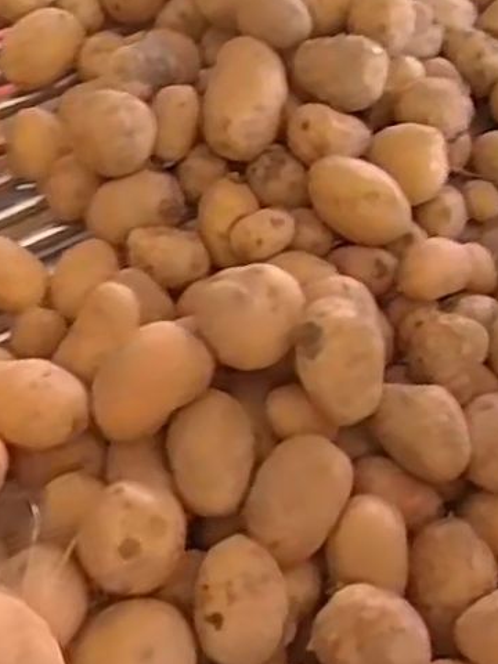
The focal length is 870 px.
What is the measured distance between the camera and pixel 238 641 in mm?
490

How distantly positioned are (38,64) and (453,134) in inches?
14.43

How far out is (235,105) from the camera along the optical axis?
0.664m

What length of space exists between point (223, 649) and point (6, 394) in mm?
196

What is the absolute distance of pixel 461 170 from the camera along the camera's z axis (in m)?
0.726

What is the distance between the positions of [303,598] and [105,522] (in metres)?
0.128

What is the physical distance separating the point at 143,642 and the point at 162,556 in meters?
0.044

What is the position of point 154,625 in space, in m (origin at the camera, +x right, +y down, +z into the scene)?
(-0.051, 0.157, 0.483)

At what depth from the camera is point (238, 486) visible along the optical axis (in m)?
0.522

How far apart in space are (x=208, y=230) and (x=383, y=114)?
189 millimetres

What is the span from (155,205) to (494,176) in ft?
0.966

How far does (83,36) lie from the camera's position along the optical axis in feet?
2.490

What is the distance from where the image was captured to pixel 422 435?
54.7cm

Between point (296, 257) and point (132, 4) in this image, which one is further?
point (132, 4)

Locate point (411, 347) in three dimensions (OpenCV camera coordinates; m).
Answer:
(0.112, 0.011, 0.601)

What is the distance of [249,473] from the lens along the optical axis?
0.531 metres

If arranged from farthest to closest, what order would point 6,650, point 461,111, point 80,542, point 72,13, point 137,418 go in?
point 72,13 > point 461,111 > point 137,418 > point 80,542 > point 6,650

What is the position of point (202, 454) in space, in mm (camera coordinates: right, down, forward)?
(-27, 71, 521)

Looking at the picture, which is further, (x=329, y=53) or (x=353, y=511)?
(x=329, y=53)

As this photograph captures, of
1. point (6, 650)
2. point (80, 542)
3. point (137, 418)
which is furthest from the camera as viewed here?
point (137, 418)

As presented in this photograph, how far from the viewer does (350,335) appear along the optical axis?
0.509 metres

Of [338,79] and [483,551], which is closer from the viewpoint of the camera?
[483,551]

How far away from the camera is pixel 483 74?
0.772 metres
